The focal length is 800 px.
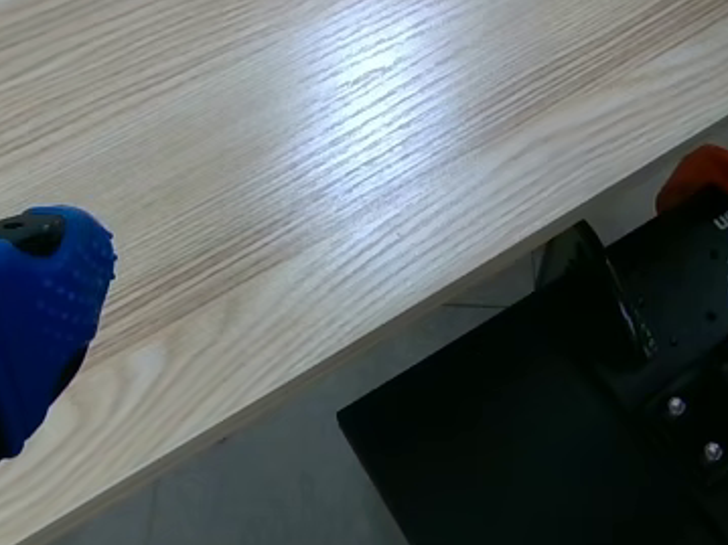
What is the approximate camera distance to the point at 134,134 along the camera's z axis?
0.954 feet

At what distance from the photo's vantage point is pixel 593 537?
0.450m

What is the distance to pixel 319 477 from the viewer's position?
0.954 meters

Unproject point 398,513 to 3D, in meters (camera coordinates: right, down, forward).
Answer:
(0.020, 0.141, 0.478)

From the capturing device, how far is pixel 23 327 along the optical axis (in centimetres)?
9.4

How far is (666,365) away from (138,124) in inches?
13.34

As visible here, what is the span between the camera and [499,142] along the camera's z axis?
0.286 metres

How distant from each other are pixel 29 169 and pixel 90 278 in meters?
0.204

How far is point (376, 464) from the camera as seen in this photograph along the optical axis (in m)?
0.489

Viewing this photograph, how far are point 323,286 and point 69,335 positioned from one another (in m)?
0.165

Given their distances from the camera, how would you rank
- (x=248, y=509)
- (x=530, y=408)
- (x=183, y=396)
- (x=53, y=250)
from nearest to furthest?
(x=53, y=250), (x=183, y=396), (x=530, y=408), (x=248, y=509)

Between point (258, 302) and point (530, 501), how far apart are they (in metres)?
0.267

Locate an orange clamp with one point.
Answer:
[692,173]

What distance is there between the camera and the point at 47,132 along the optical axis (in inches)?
11.50

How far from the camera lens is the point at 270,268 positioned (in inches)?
10.56

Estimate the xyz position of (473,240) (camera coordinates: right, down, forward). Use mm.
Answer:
(37, -11, 271)

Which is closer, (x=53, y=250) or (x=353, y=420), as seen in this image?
(x=53, y=250)

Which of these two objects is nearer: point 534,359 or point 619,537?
point 619,537
